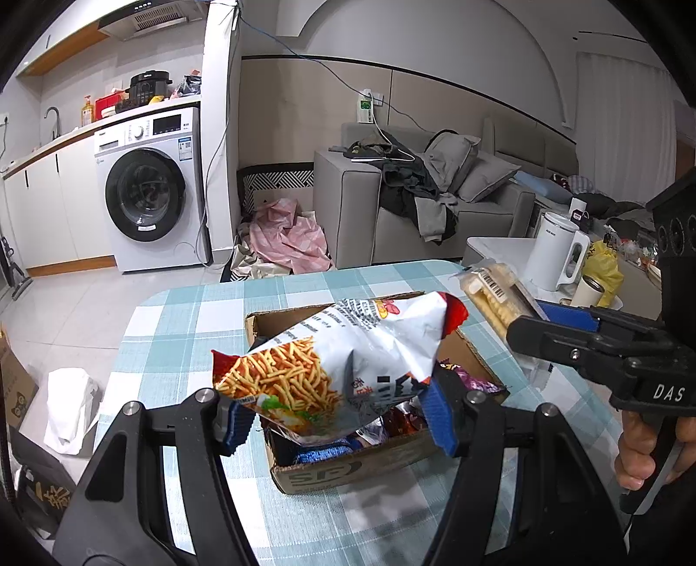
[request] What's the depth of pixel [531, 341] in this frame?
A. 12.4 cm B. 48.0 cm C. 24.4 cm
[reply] A. 12.4 cm
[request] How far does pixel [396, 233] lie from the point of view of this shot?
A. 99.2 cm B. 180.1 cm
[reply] B. 180.1 cm
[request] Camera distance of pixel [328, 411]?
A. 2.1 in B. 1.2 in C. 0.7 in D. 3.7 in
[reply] D. 3.7 in
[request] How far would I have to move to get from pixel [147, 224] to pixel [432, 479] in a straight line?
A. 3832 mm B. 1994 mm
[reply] B. 1994 mm
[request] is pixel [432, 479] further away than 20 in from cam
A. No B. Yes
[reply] A. No
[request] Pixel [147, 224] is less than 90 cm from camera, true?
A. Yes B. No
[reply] B. No
